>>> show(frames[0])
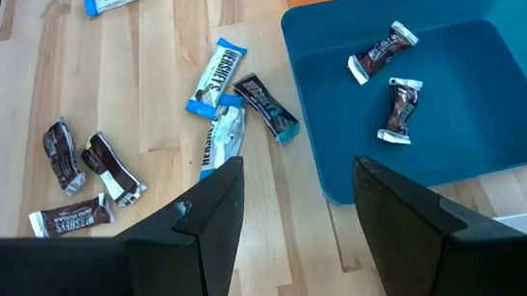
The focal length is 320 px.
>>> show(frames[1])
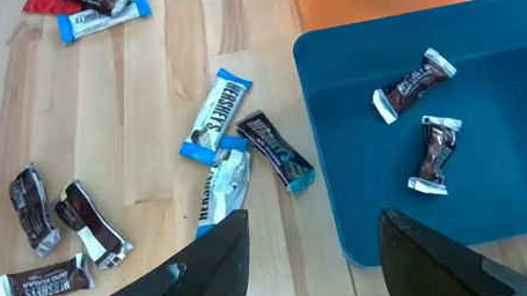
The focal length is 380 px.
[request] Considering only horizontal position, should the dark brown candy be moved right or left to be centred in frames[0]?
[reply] right
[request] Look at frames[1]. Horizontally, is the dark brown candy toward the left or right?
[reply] left
